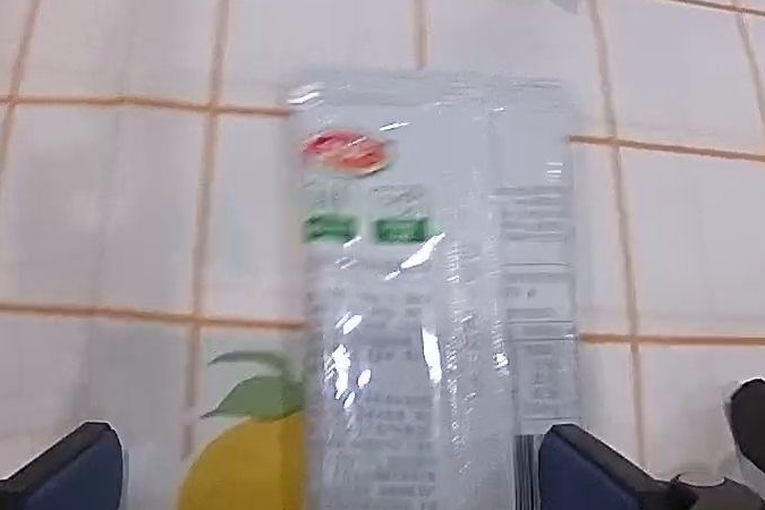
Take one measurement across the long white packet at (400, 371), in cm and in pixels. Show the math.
Physical size ≈ 4.3 cm
Edges: (307, 370), (509, 373)
Size in the image = √((509 − 307)² + (373 − 370)²) = 202 px
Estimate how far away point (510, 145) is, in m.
0.194
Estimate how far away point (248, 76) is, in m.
0.194
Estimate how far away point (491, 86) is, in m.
0.199
